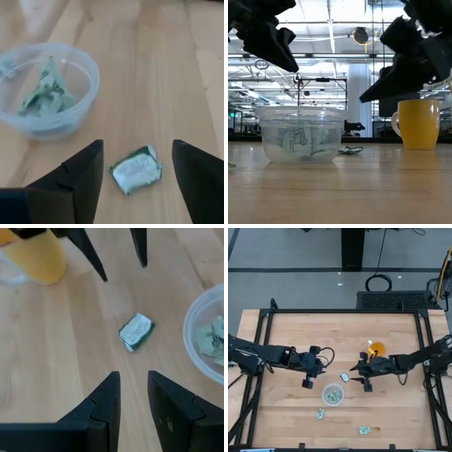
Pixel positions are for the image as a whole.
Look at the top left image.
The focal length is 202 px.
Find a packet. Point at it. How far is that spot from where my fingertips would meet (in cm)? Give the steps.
Where the fingertips would meet: pixel (137, 147), depth ≈ 10.9 cm
Packet: pixel (135, 170), depth ≈ 18.5 cm
Ahead = object depth − fingertip depth = 18.5 − 10.9 = 7.6 cm
Right of the fingertips ≈ 0.5 cm
Down from the fingertips ≈ 3.4 cm
Straight-line distance = √(ahead² + right² + down²) = √(7.6² + 0.5² + 3.4²) = 8.3 cm
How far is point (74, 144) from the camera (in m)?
0.202
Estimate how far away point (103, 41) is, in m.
0.320
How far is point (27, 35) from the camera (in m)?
0.313
